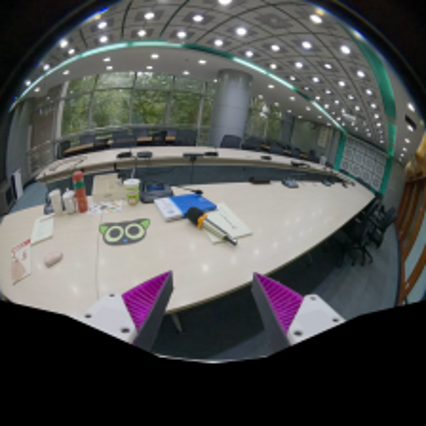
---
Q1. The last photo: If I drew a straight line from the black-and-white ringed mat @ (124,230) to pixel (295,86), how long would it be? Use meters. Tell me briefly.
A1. About 5.86 meters, straight-line.

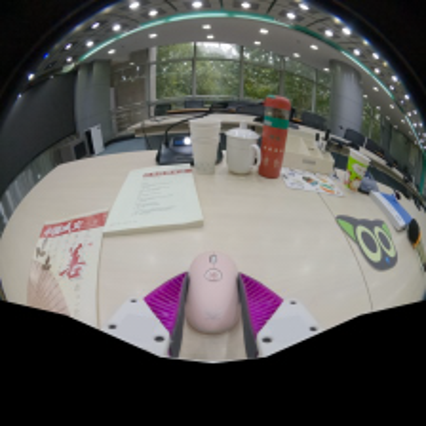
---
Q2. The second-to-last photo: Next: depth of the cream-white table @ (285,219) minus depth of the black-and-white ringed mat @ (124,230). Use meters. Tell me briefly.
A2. 0.31 meters.

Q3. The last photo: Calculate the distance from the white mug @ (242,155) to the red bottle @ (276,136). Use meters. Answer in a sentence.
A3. I get 0.10 meters.

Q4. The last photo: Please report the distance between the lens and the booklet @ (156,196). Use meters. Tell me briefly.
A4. Estimated at 0.33 meters.

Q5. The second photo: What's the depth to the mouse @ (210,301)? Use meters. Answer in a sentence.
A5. It's roughly 0.13 meters from the lens.

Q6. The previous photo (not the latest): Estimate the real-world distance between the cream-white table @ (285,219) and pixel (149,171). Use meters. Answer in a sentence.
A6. It comes to 1.81 meters.

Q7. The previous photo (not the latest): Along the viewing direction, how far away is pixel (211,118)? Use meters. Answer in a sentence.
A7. The camera is 4.15 meters from pixel (211,118).

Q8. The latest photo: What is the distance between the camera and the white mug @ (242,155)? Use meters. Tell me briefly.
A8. Approximately 0.39 meters.

